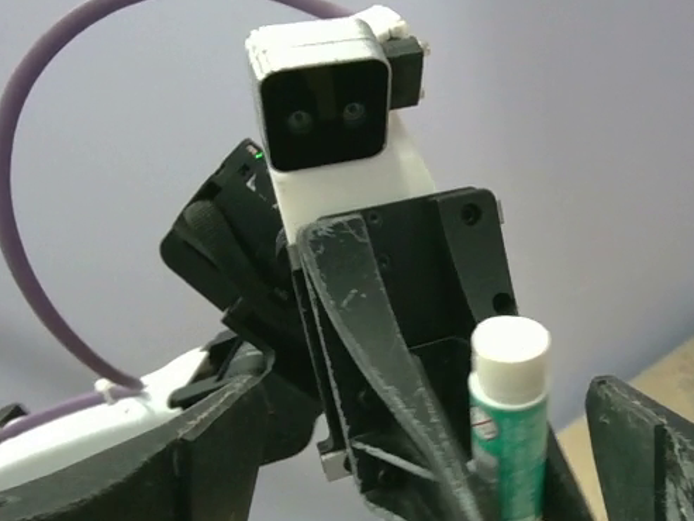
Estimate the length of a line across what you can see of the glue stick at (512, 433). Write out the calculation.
Real size ≈ 1.9 cm
Endpoints: (472, 433), (547, 434)
Size in pixels = √((547 − 472)² + (434 − 433)²) = 75 px
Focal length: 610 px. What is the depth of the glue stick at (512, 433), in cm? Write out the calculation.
Distance = focal length × real size / size in pixels = 610 × 1.9 / 75 = 15.5 cm
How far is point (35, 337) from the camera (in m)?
0.663
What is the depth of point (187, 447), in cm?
10.9
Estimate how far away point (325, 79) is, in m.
0.187
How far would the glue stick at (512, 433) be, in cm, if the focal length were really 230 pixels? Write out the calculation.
Distance = focal length × real size / size in pixels = 230 × 1.9 / 75 = 5.8 cm
